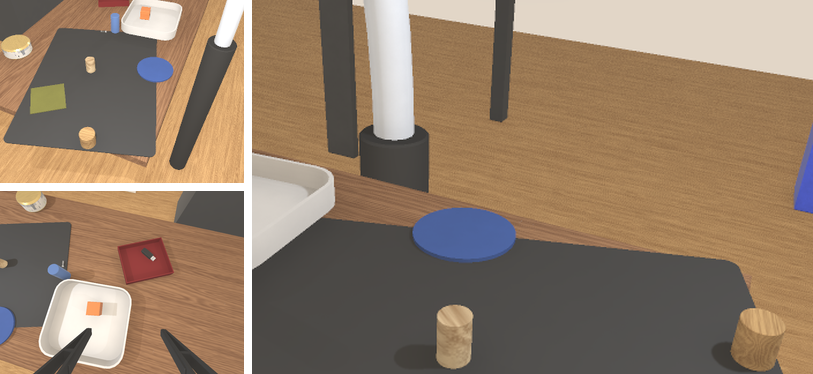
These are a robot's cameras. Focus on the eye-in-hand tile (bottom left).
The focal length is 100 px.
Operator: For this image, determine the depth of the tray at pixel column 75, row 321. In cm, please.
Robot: Approximately 27.5 centimetres.
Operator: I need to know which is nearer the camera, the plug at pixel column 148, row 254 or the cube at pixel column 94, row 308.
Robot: The cube is the nearer one.
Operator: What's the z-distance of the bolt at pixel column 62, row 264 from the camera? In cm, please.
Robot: 31.1 centimetres, roughly.
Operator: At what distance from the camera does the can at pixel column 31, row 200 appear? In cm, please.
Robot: That's 33.4 centimetres.
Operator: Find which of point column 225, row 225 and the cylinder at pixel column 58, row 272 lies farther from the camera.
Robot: Point column 225, row 225.
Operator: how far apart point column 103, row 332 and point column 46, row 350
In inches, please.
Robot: approx 5.4 inches
